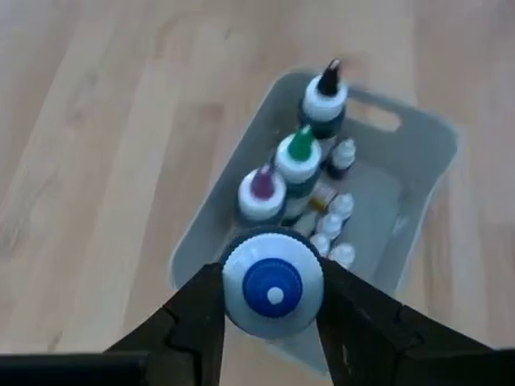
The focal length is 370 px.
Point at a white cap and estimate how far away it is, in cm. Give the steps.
Location: (240, 272)
Endpoints: (273, 232), (273, 339)
Size in pixels = 339 − 232 = 107 px
Physical size ≈ 2.7 cm
Distance from the camera = focal length × physical size / size in pixels = 370 × 2.7 / 107 = 9.3 cm
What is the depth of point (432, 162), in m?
0.275
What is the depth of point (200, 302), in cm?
7.7
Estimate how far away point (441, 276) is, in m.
0.296
